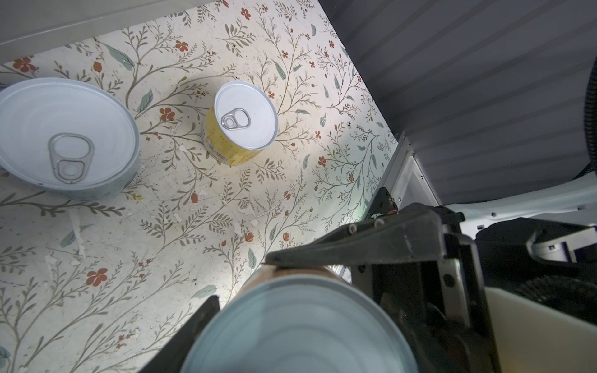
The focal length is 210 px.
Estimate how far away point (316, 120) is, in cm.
38.2
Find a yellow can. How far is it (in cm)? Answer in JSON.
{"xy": [239, 130], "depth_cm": 22.4}
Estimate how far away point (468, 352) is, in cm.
9.0
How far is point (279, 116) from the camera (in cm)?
33.4
